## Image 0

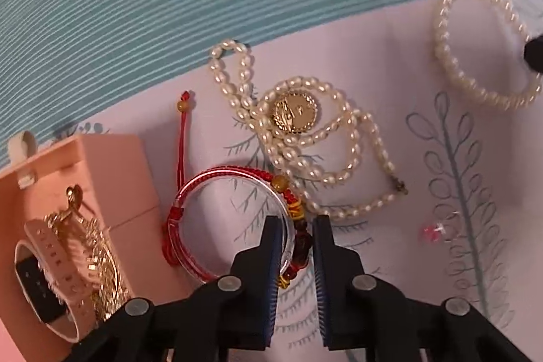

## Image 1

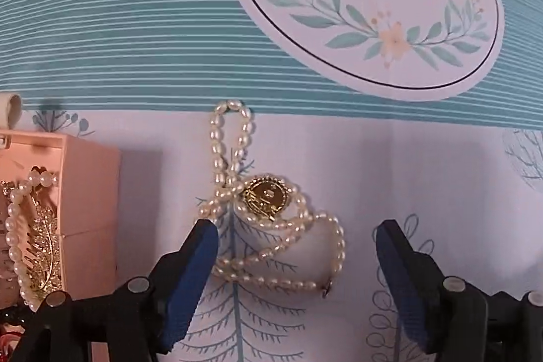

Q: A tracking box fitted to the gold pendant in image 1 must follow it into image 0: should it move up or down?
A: up
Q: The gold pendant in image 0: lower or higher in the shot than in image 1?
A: higher
